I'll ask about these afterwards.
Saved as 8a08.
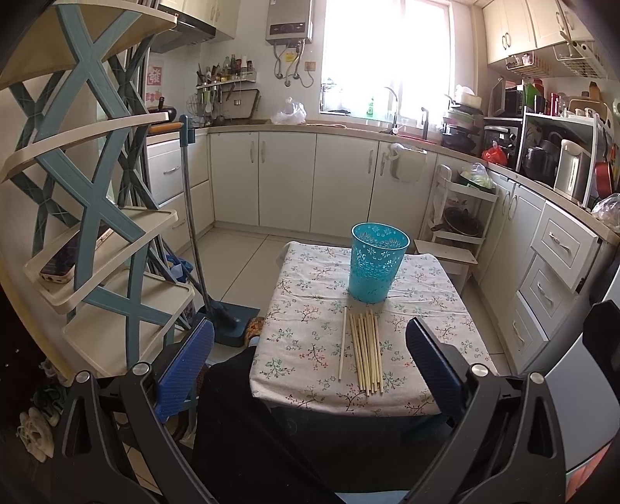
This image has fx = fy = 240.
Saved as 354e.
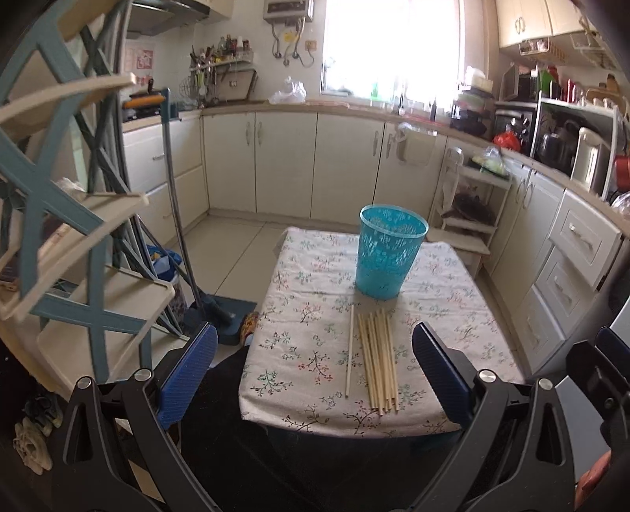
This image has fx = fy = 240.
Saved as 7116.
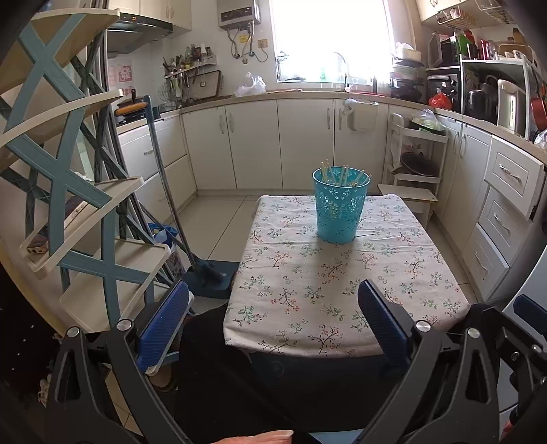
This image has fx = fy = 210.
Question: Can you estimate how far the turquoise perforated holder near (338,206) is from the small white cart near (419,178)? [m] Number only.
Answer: 1.02

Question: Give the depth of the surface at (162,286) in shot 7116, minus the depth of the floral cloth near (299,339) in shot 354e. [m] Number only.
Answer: 0.14

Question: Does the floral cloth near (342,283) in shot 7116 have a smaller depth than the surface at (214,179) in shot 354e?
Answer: yes

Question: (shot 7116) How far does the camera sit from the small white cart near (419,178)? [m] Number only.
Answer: 1.06

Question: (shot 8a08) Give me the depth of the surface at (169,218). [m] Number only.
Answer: 0.33

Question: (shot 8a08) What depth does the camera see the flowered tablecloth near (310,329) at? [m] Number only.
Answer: 0.47

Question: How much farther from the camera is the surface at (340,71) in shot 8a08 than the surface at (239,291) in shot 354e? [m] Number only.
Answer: 0.40

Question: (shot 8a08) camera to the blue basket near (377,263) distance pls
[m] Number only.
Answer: 0.49

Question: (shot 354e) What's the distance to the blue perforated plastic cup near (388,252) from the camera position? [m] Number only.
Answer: 0.41

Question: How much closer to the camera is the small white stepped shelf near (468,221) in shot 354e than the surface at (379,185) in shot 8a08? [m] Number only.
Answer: 0.28

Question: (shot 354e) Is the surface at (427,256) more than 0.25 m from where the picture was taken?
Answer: yes

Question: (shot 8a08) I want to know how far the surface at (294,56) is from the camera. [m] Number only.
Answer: 1.44

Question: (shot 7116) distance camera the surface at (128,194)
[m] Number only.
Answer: 0.29

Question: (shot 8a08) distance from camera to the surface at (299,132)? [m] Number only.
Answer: 1.32

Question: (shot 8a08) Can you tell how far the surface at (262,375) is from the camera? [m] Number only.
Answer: 0.36

